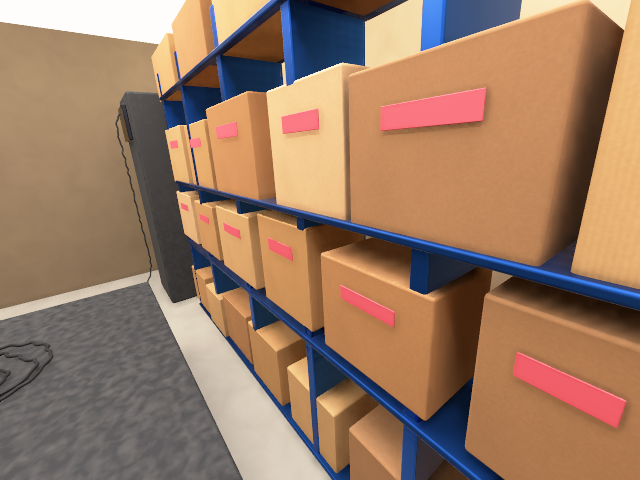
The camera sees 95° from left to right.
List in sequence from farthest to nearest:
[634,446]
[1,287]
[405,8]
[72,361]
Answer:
1. [1,287]
2. [405,8]
3. [72,361]
4. [634,446]

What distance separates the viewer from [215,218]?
230.3cm

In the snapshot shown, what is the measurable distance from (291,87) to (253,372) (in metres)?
2.04

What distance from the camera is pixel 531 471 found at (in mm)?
696

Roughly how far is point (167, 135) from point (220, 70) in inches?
65.04

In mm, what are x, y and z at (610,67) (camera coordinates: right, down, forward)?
(583, -346, 591)

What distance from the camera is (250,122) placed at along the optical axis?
1435 millimetres

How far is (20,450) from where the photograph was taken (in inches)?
41.32

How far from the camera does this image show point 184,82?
2114mm

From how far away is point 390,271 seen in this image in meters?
0.98

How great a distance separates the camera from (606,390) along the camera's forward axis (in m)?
0.55

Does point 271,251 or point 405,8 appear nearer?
point 271,251

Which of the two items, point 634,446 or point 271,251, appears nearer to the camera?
point 634,446

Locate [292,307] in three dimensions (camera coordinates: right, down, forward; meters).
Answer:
(-0.142, 0.348, 1.516)

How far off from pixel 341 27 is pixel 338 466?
205.9 cm

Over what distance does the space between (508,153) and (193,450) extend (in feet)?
4.22

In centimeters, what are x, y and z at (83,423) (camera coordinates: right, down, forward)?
(-92.0, 71.4, 114.4)

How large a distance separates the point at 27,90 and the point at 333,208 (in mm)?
4483

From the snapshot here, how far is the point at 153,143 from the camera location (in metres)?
3.09

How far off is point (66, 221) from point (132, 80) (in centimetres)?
208.0

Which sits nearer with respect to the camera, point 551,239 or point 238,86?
point 551,239

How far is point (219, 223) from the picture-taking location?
2.17m

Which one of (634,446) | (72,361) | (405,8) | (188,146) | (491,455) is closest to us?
(634,446)
